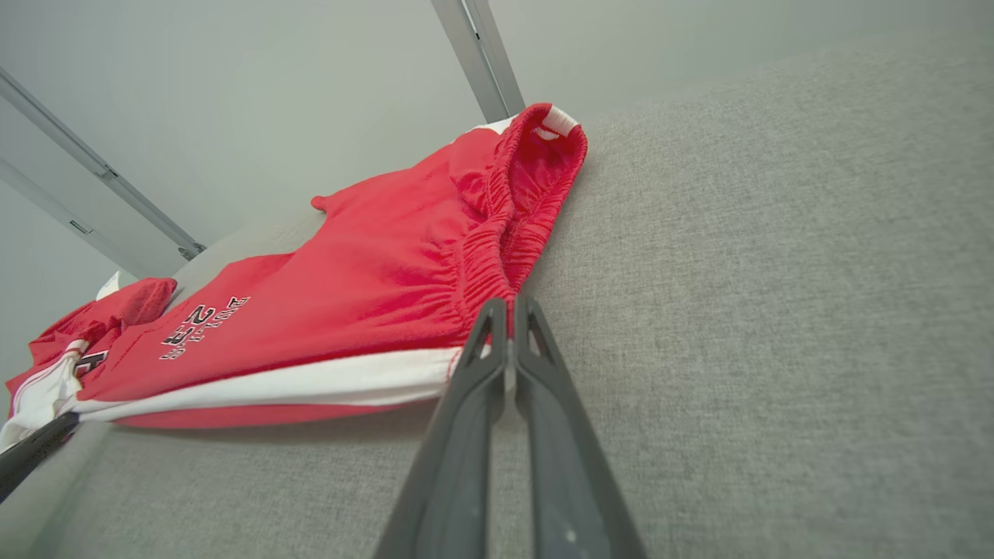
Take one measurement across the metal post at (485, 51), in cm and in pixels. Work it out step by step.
Actual size ≈ 7.0 cm
Endpoints: (460, 63), (502, 44)
Size in pixels = √((502 − 460)² + (63 − 44)²) = 46 px
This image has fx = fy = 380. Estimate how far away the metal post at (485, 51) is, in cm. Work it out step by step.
Depth = focal length × actual size / size in pixels = 380 × 7.0 / 46 = 57.8 cm
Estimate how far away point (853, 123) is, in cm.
17.7
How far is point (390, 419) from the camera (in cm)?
16.6
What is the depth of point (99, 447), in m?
0.260
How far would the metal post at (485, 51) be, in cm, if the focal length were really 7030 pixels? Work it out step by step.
Depth = focal length × actual size / size in pixels = 7030 × 7.0 / 46 = 1069.8 cm
